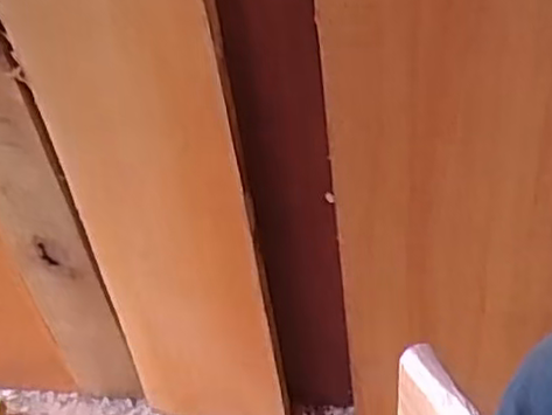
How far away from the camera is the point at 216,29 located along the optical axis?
0.400m

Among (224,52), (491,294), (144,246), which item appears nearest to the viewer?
(224,52)

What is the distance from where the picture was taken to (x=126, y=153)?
0.470 m

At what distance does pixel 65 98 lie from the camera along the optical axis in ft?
1.501

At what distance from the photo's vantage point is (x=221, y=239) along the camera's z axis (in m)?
0.501

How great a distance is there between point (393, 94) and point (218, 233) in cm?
15.8

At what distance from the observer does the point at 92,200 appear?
49.9 centimetres

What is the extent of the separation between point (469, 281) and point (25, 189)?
282 millimetres

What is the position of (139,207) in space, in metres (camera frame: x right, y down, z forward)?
(-0.083, 0.000, 0.495)

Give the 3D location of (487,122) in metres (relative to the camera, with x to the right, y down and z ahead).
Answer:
(0.105, -0.042, 0.389)

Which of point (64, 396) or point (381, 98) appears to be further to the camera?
point (64, 396)

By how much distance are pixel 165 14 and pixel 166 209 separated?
13.4cm

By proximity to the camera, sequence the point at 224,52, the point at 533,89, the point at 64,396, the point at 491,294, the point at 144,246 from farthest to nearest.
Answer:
1. the point at 64,396
2. the point at 144,246
3. the point at 491,294
4. the point at 224,52
5. the point at 533,89

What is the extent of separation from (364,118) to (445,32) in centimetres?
6.2

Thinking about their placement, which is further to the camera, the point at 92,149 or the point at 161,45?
the point at 92,149

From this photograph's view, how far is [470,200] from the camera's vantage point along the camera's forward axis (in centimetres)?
42.2

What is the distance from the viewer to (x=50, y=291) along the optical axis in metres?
0.584

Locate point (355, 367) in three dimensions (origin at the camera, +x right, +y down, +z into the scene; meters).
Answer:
(0.056, 0.112, 0.551)

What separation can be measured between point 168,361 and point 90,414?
12.6 centimetres

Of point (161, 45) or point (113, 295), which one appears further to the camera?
point (113, 295)

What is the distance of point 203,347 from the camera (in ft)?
1.835

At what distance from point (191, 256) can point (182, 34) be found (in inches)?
6.29

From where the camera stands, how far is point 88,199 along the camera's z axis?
1.641 feet
